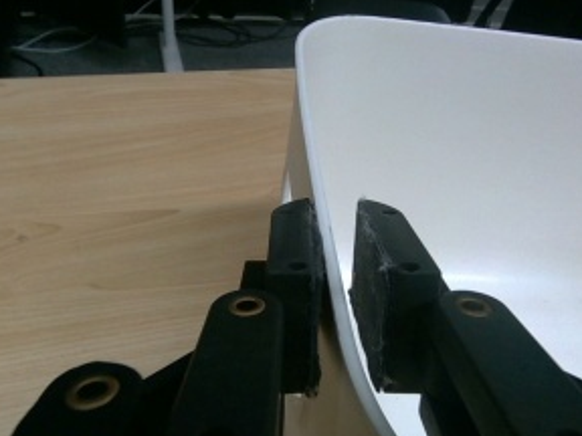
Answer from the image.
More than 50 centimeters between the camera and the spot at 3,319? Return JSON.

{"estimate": false}

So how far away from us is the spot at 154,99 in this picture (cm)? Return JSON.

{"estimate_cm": 39.3}

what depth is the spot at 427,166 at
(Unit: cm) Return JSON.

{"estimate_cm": 24.6}

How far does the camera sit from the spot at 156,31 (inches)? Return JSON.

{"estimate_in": 73.7}

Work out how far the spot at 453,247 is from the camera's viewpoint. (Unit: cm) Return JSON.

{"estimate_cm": 27.0}

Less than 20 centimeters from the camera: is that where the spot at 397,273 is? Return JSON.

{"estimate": true}

